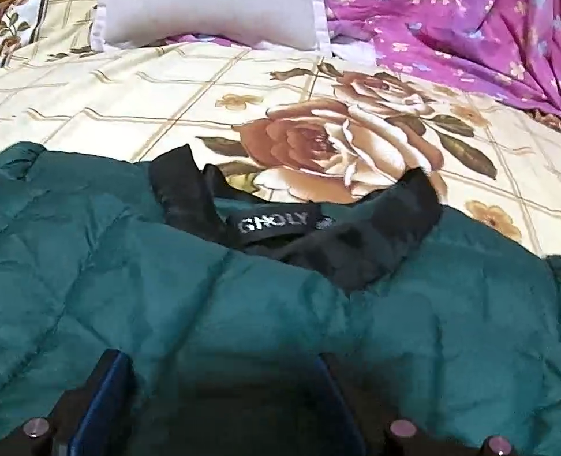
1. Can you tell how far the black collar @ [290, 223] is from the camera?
~6.9 in
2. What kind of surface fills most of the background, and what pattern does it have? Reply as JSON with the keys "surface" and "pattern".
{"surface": "cream bedsheet", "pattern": "brown flowers and lines"}
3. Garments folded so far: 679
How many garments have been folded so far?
679 garments
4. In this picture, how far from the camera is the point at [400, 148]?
~11.6 in
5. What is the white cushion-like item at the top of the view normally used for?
It looks like a pillow, which is normally used to rest the head on while lying down.
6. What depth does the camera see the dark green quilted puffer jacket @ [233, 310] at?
~4.4 in
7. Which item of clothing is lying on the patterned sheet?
A green quilted jacket
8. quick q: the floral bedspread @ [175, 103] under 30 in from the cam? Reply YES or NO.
YES
